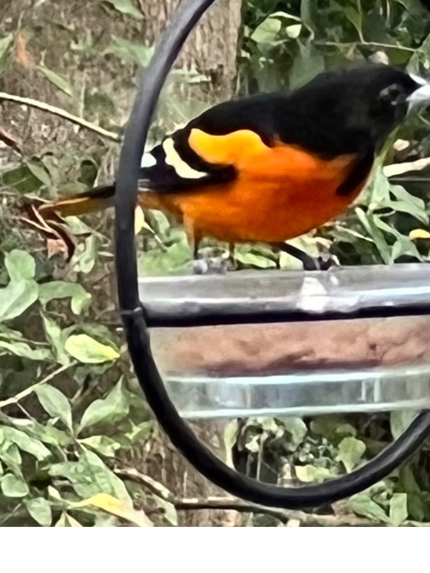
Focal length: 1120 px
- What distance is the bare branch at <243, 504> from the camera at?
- 583mm
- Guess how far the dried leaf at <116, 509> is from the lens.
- 581mm
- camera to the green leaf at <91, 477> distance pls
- 579mm
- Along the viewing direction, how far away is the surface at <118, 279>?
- 566mm
